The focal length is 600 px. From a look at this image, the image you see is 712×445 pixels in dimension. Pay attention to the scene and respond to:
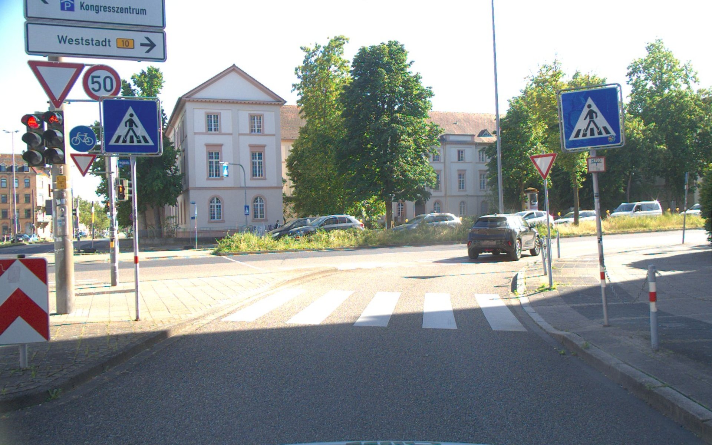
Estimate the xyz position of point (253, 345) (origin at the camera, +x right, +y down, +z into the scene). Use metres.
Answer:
(-1.32, 1.47, 7.29)

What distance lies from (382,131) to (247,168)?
14.0 meters

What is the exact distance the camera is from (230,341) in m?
7.49

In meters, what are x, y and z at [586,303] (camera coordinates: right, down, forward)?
(4.02, 1.44, 10.74)

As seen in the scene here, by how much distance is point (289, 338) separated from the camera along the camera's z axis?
25.3 feet

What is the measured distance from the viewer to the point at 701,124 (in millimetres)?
64466

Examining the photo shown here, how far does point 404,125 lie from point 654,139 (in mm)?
30803

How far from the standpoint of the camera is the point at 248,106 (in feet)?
188

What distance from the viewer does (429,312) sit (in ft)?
32.7

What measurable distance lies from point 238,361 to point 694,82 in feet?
269

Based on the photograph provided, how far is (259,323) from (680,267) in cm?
1105

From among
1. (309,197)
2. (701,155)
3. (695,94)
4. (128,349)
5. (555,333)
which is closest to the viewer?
(128,349)

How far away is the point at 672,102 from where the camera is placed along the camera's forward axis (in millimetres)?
66759

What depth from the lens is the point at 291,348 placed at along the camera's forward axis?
23.4ft

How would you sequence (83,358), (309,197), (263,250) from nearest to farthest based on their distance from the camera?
(83,358) < (263,250) < (309,197)

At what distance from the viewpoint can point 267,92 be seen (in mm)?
57673

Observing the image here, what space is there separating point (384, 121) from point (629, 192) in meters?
43.9

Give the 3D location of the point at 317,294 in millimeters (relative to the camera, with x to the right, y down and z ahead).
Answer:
(-893, 1455, 12146)

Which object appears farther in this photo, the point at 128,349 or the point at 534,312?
the point at 534,312

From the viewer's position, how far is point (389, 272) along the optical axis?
16.7 meters

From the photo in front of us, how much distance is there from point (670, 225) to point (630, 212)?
25.5ft

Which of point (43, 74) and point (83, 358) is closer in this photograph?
point (83, 358)

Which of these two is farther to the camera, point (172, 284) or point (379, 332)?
point (172, 284)
